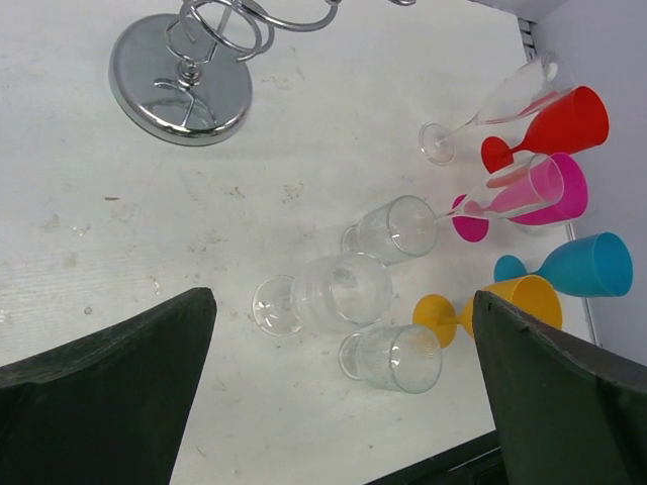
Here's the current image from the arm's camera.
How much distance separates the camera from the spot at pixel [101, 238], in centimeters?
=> 43.6 centimeters
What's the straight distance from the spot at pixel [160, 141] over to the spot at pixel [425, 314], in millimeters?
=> 384 millimeters
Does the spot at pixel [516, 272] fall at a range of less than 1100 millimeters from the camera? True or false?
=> true
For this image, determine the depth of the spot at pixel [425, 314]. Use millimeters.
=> 579 millimeters
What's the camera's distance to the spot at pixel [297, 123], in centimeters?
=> 55.6 centimeters
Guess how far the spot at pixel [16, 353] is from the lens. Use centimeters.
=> 39.1 centimeters
